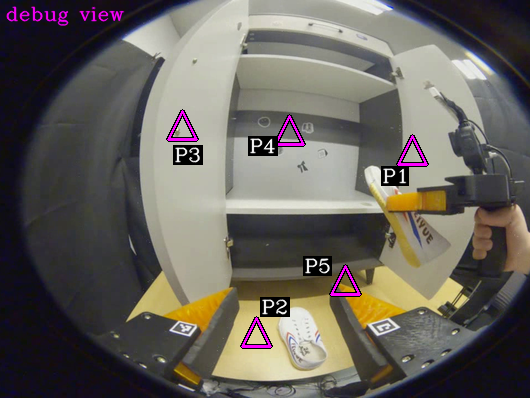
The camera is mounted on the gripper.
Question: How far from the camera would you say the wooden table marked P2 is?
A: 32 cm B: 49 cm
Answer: A

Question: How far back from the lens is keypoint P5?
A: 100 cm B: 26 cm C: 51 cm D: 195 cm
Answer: C

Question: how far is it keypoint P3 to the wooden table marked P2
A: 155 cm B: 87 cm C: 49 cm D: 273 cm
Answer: C

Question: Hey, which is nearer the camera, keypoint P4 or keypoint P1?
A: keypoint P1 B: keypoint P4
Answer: A

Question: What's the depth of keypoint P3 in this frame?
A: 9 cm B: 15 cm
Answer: B

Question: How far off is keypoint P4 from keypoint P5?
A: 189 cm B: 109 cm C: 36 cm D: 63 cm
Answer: D

